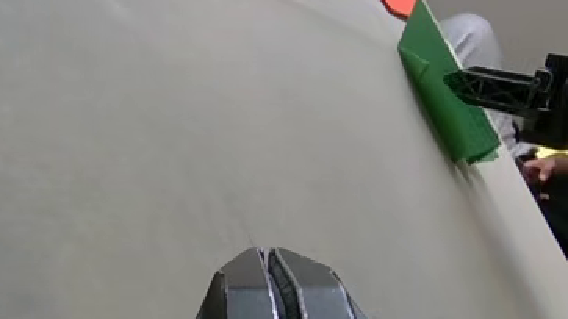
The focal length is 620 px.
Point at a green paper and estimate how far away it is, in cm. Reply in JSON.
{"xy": [463, 130], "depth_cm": 46.4}
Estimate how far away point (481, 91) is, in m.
0.458
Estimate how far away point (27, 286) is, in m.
0.150
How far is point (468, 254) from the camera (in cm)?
39.8
